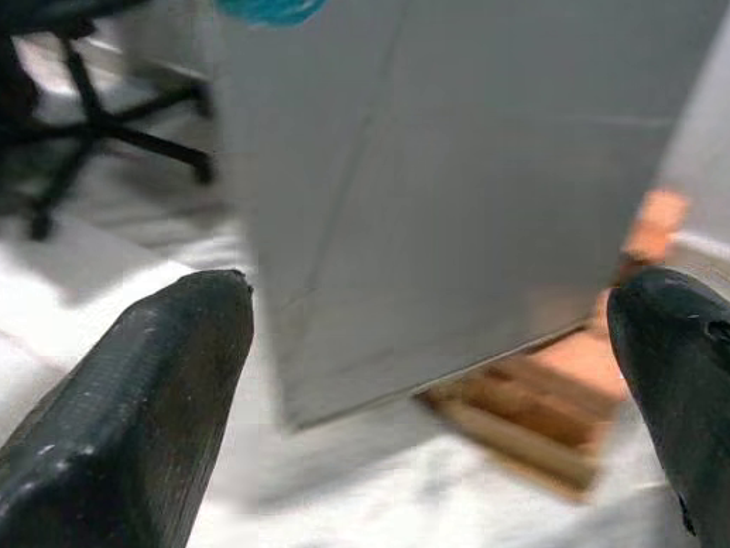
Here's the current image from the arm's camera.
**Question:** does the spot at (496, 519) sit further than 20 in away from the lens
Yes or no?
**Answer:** Yes

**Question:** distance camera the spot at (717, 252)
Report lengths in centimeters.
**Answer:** 103 cm

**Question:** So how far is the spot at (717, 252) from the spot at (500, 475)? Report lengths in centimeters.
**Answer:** 59 cm

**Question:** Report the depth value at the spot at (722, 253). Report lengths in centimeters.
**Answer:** 103 cm

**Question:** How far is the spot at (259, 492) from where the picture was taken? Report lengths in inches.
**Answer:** 33 in

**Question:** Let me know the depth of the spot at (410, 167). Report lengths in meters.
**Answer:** 0.46 m

